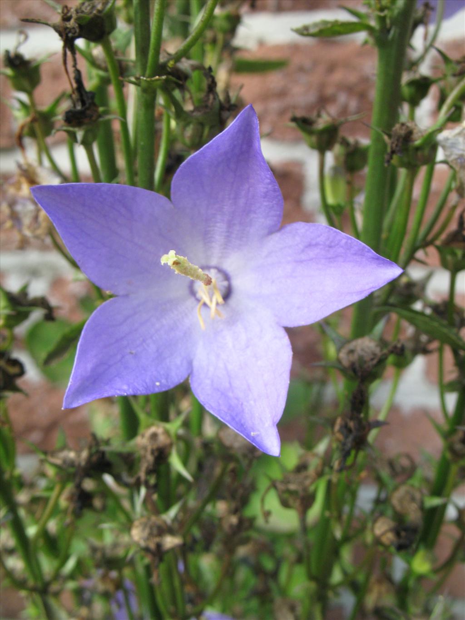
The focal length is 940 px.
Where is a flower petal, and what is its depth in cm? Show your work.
Position in the image: (313, 273)
Endpoints: (235, 280), (400, 268)
Apparent size = √((400 − 235)² + (280 − 268)²) = 165 px
Real size ≈ 2.1 cm
Distance from the camera = focal length × real size / apparent size = 940 × 2.1 / 165 = 12.0 cm
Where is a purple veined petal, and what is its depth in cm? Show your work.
Position in the image: (115, 232)
Endpoints: (32, 189), (191, 252)
Apparent size = √((191 − 32)² + (252 − 189)²) = 171 px
Real size ≈ 2.1 cm
Distance from the camera = focal length × real size / apparent size = 940 × 2.1 / 171 = 11.5 cm
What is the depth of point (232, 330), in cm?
12.7
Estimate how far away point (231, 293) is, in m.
0.131
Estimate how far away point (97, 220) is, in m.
0.115
